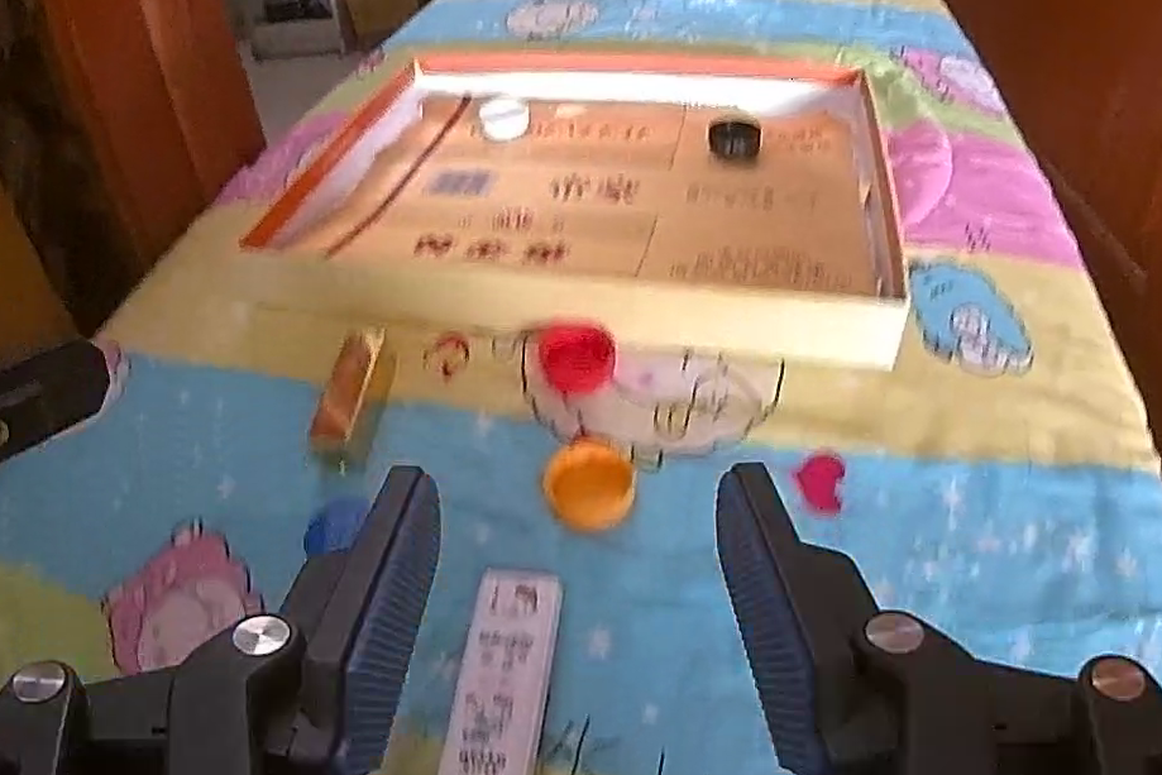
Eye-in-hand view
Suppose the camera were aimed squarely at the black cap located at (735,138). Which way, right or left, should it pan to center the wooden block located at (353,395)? Left
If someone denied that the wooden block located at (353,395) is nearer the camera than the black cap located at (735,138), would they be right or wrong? Wrong
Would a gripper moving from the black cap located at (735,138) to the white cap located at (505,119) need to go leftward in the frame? Yes
